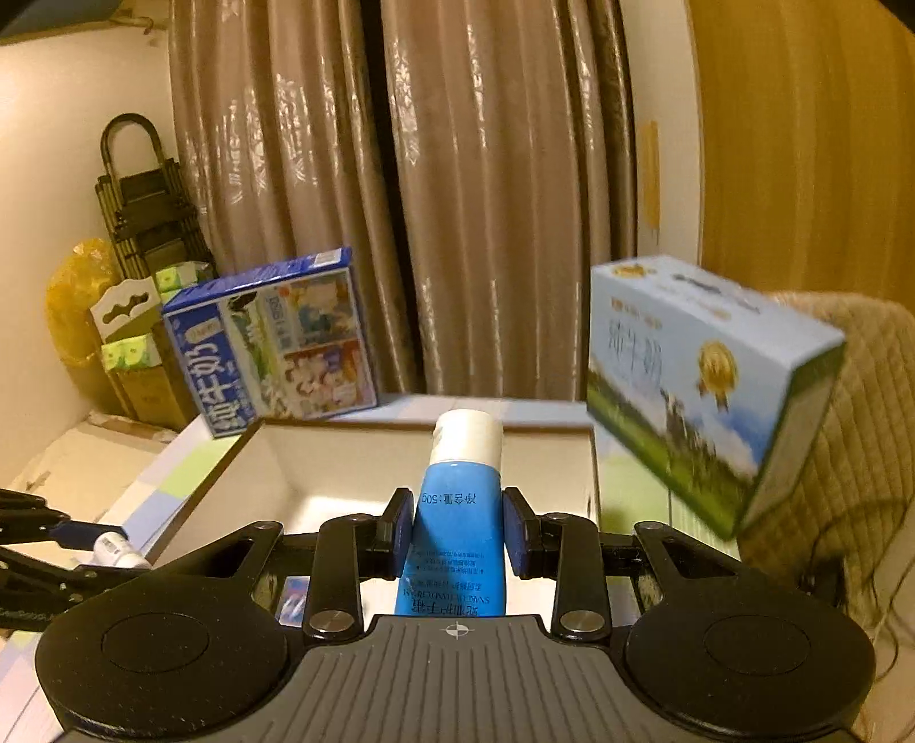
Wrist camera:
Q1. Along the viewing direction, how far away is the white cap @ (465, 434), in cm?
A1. 14.2cm, roughly.

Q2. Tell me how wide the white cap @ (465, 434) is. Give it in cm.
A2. 2.4cm

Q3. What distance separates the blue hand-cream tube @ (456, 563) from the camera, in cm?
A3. Around 11.5cm.

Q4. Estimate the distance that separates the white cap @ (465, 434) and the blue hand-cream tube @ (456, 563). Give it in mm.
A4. 44mm

